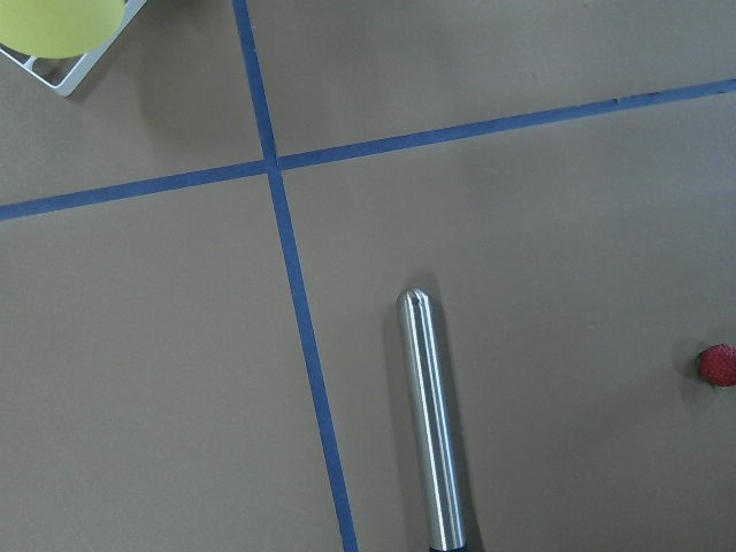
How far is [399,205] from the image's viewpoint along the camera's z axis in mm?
386

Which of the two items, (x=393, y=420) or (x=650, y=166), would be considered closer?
(x=393, y=420)

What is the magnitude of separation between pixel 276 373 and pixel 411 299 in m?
0.106

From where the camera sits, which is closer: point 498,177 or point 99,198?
point 99,198

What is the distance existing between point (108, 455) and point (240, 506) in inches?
3.70

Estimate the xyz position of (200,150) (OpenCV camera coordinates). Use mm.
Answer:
(-117, -90, 373)

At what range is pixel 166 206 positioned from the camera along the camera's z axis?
369 millimetres

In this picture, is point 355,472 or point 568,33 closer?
point 355,472

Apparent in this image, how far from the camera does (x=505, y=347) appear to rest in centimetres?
38.7

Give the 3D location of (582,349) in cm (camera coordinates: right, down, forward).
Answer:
(15.7, 5.1, 39.3)

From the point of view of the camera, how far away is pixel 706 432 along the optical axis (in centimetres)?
39.9

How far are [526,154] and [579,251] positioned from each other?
0.269 feet

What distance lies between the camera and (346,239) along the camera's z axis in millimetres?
380

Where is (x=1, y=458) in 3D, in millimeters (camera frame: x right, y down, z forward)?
(-240, 117, 348)

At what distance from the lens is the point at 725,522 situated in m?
0.396

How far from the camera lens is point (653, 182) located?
1.335 feet

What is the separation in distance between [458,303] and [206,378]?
0.602ft

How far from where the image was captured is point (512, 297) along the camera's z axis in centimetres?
39.0

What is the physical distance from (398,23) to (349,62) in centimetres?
4.8

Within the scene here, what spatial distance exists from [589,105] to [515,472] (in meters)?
0.278

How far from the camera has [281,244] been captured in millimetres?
375
